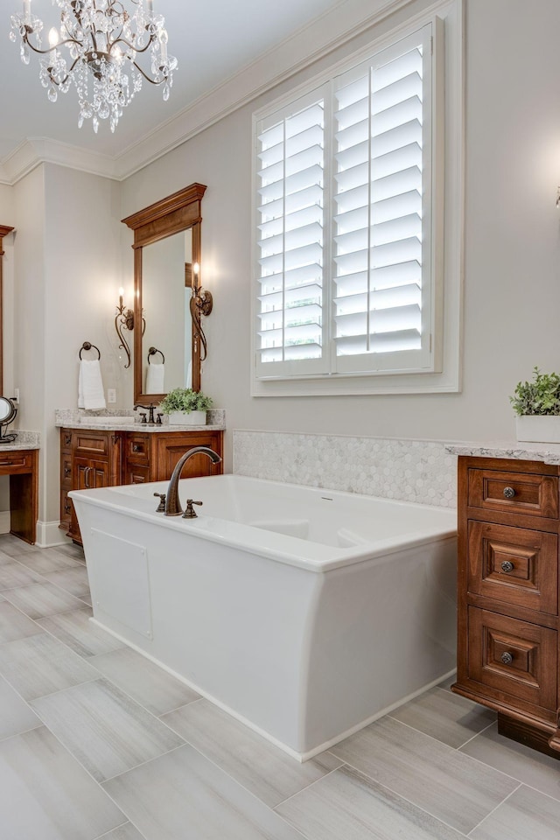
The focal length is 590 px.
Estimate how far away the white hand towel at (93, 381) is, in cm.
448.4
